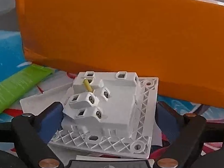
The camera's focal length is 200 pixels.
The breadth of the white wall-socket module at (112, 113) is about 6.0 centimetres.
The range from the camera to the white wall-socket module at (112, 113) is 11.9 centimetres.
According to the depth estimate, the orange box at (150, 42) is 17.1 centimetres from the camera.
